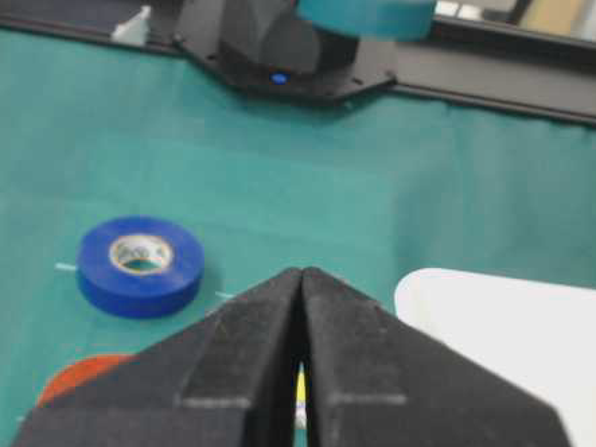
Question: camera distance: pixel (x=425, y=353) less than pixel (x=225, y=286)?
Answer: yes

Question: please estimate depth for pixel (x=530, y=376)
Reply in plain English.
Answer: Somewhere near 540 millimetres.

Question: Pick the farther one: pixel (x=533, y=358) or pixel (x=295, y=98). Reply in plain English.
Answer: Pixel (x=295, y=98) is more distant.

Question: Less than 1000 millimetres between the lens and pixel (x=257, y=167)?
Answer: yes

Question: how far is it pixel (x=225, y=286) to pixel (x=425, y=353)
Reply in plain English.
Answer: 457 millimetres or so.

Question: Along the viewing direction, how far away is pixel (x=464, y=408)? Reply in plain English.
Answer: About 82 millimetres.

